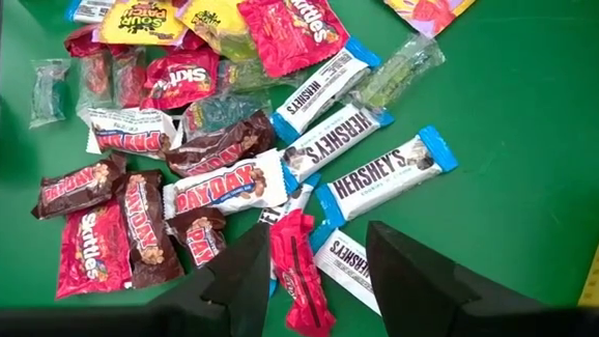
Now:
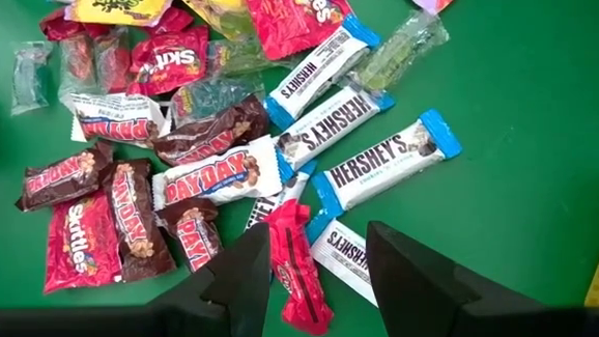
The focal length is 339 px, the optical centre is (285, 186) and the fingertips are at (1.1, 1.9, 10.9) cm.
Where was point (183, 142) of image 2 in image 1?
[194, 154]
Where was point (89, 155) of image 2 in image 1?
[103, 166]
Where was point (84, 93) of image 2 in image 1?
[100, 108]
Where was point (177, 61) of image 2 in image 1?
[189, 79]
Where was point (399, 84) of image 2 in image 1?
[398, 102]
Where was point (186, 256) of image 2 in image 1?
[194, 263]
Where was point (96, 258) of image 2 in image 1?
[108, 265]
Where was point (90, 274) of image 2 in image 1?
[101, 280]
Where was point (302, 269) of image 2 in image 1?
[306, 275]
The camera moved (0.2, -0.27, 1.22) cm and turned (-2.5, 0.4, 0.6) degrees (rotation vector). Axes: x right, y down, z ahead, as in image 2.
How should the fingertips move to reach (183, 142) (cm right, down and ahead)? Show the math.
Match in image 1: (194, 154)
Lens distortion: small
Corrected for the turn = (194, 154) rotated by (2.5, -0.4, -0.6) degrees = (191, 140)
Parallax in x = 191 - 183 = 8 px, too small to triangulate
Depth by eye ≈ 24.2 cm
Right of the camera = (x - centre x) * depth / focal length = (183 - 285) * 24.2 / 339 = -7.3 cm
Down from the camera = (y - centre y) * depth / focal length = (142 - 186) * 24.2 / 339 = -3.1 cm
Offset = (right, down, depth) - fingertips = (-7.3, -3.1, 24.2) - (1.1, 1.9, 10.9) = (-8.4, -5.0, 13.3) cm
Would the fingertips close on that exact spot? no
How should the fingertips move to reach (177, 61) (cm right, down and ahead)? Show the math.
Match in image 1: (189, 79)
Lens distortion: small
Corrected for the turn = (189, 79) rotated by (2.5, -0.4, -0.6) degrees = (184, 63)
Parallax in x = 184 - 177 = 7 px, too small to triangulate
Depth by eye ≈ 26.1 cm
Right of the camera = (x - centre x) * depth / focal length = (177 - 285) * 26.1 / 339 = -8.3 cm
Down from the camera = (y - centre y) * depth / focal length = (61 - 186) * 26.1 / 339 = -9.6 cm
Offset = (right, down, depth) - fingertips = (-8.3, -9.6, 26.1) - (1.1, 1.9, 10.9) = (-9.4, -11.5, 15.2) cm
Would the fingertips close on that exact spot? no
